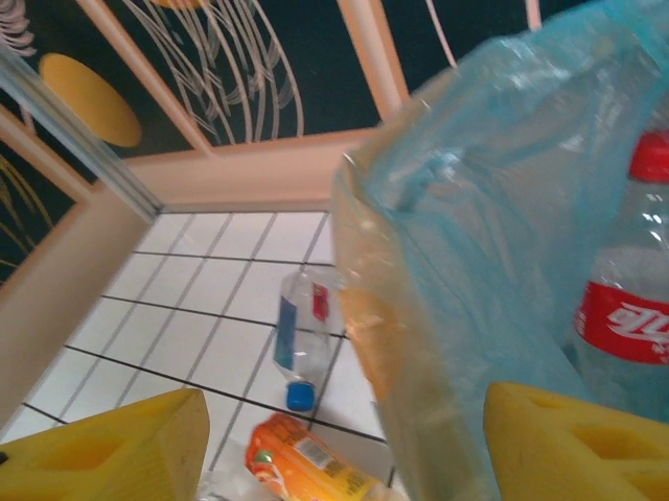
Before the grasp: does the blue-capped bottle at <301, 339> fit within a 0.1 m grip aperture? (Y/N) Y
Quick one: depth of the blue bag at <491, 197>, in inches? about 7.7 in
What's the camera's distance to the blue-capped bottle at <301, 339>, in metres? about 0.460 m
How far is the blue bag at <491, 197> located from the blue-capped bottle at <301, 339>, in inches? about 12.3 in
